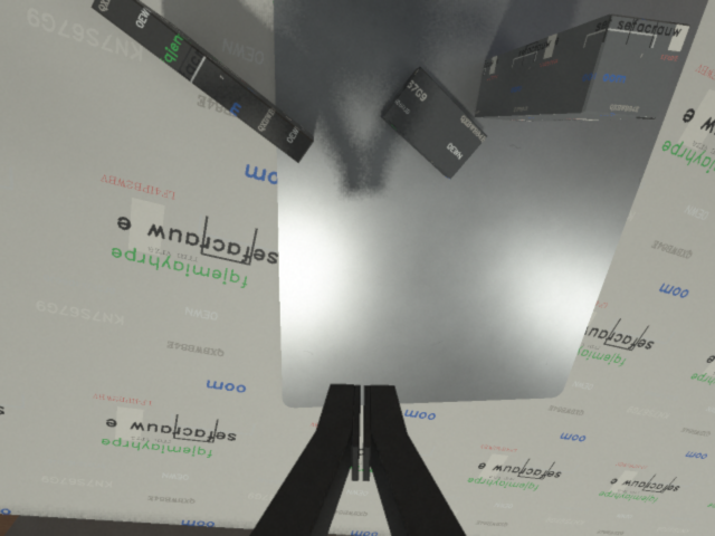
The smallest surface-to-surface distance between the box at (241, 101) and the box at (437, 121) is 2 in.
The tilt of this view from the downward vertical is 24°.
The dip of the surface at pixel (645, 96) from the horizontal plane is 0°.
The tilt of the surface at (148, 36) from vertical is 90°.
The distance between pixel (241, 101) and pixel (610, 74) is 6 in.
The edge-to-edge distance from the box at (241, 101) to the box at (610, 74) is 4 in.
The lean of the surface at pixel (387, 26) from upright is 90°.
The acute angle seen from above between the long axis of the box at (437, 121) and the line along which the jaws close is 39°.
